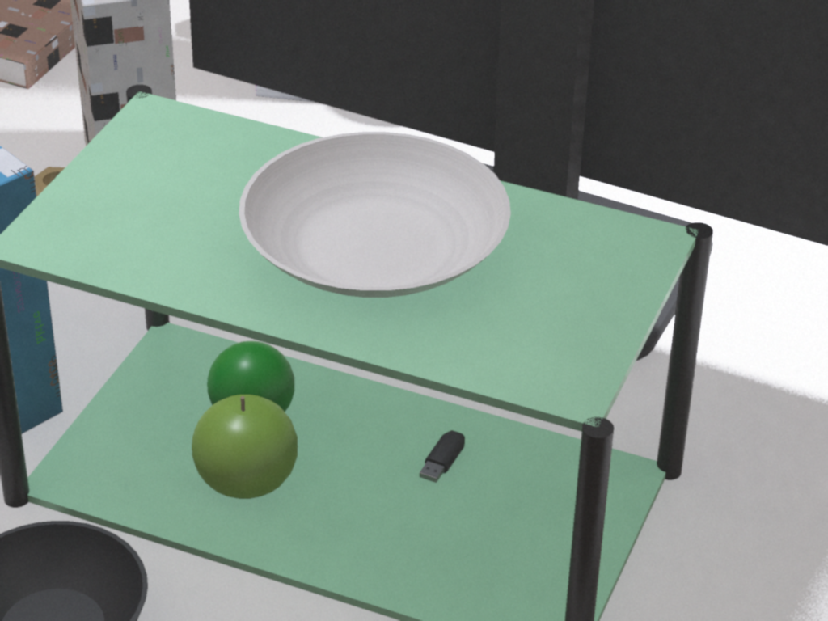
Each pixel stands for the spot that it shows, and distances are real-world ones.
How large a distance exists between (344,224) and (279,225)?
0.04 meters

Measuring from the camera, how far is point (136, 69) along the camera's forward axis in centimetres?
146.4

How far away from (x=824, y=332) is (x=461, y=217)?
0.36m

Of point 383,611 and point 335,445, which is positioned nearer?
point 383,611

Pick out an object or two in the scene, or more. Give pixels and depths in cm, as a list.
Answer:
- bowl [374,213]: 119.6 cm
- ball [251,373]: 129.5 cm

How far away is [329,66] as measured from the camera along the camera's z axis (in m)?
1.47

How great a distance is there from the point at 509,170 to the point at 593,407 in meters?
0.37

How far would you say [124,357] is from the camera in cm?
139.5

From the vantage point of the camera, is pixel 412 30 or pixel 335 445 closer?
pixel 335 445

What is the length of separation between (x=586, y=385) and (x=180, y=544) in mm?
305

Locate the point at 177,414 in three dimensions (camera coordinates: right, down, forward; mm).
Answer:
(-155, 68, 1341)

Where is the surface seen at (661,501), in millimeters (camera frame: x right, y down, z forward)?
(157, 121, 1293)

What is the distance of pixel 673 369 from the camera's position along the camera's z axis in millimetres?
1254

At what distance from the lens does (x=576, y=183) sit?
4.645 ft

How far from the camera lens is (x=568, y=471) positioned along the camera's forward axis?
51.34 inches

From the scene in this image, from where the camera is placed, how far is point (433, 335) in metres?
1.11

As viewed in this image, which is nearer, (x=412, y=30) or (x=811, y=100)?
(x=811, y=100)

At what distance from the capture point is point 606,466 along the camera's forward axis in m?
1.07
